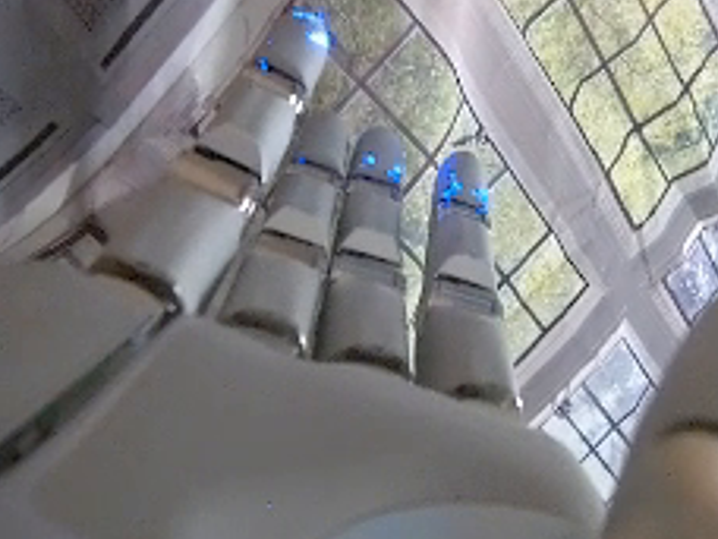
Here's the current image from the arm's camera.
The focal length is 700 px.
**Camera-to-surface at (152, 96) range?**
Measured from the camera, the surface at (152, 96) is 491 millimetres away.

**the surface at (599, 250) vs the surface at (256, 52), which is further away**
Comparing the surface at (256, 52) and the surface at (599, 250), the more distant object is the surface at (599, 250).

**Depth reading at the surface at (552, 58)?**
The camera is separated from the surface at (552, 58) by 514 millimetres.

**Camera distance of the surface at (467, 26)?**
The surface at (467, 26) has a depth from the camera of 478 millimetres.

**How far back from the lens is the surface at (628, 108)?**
The depth of the surface at (628, 108) is 557 millimetres.

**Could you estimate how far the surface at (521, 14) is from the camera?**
The surface at (521, 14) appears at a camera distance of 495 millimetres.

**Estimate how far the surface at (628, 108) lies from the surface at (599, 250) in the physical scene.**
distance from the surface at (599, 250) to the surface at (628, 108) is roughly 115 millimetres

